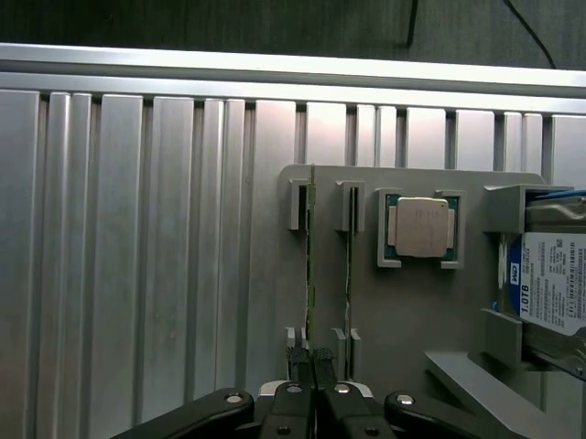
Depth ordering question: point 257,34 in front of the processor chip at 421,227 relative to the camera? no
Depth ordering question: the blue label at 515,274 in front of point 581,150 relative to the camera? yes
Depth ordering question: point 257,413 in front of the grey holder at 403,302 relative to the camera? yes
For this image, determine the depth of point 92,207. ~27.6cm
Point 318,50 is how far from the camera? ~113.1cm
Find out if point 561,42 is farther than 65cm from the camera yes
